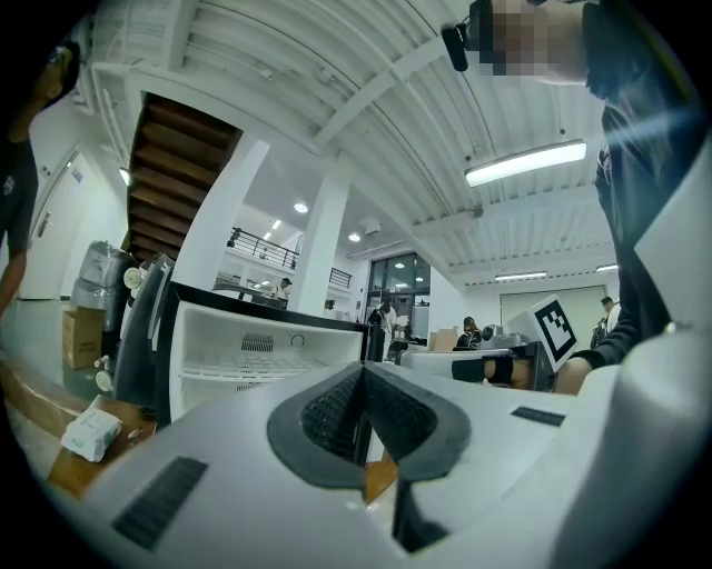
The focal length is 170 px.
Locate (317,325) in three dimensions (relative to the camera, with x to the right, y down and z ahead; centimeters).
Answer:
(-8.1, 8.7, 32.8)

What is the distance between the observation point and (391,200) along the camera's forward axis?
211.7 cm

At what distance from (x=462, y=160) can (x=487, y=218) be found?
934 mm

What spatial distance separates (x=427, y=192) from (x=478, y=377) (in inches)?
90.76

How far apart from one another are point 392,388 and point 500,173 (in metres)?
1.869

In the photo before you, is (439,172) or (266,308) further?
(439,172)

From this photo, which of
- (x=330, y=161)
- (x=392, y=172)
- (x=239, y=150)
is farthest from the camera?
(x=392, y=172)

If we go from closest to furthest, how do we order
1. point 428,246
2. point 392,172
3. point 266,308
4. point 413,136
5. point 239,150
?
point 266,308 → point 239,150 → point 413,136 → point 392,172 → point 428,246

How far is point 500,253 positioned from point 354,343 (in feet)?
12.770

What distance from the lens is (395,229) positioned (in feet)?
7.874

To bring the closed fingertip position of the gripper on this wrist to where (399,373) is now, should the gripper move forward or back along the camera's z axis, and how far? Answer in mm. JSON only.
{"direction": "back", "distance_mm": 22}

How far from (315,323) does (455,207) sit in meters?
2.486

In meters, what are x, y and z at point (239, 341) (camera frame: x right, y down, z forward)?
(-0.316, 0.161, 0.381)

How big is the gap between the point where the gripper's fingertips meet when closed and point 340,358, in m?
0.362

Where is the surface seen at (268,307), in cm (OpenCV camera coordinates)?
(-15.1, 4.3, 26.3)

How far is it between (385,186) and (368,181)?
0.810 ft

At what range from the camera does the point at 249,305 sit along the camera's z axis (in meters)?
0.239

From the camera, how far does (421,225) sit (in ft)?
8.172

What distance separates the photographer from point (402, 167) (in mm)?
1617

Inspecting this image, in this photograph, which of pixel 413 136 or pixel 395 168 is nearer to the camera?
pixel 413 136

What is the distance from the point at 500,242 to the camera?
8.257ft

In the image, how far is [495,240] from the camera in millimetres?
2496

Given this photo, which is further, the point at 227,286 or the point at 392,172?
the point at 392,172

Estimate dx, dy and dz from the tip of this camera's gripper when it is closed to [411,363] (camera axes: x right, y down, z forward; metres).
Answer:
(0.041, 0.023, 0.033)

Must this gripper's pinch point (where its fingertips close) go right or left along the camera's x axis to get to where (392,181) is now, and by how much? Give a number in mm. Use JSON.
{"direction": "right", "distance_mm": 410}

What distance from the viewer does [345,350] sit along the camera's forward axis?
43.1cm

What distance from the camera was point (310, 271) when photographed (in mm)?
1220
